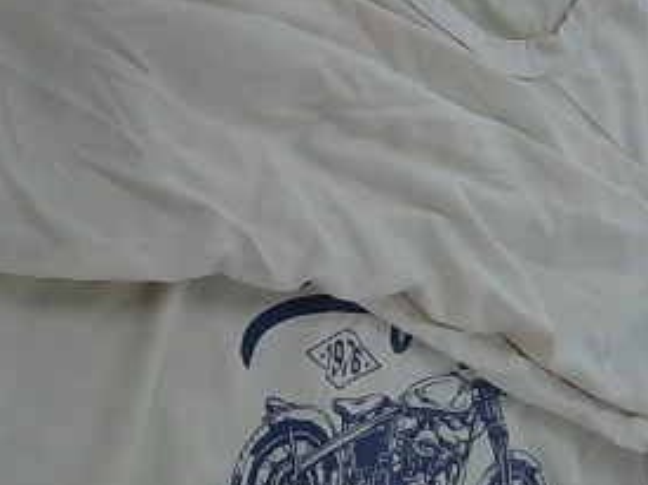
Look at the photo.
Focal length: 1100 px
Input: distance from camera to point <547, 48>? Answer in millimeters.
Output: 505mm
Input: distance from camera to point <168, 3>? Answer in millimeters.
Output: 368mm
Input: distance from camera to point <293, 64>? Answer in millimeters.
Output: 403mm
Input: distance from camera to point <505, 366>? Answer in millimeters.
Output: 462mm
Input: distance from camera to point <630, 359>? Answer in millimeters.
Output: 512mm
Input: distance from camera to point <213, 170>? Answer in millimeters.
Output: 376mm
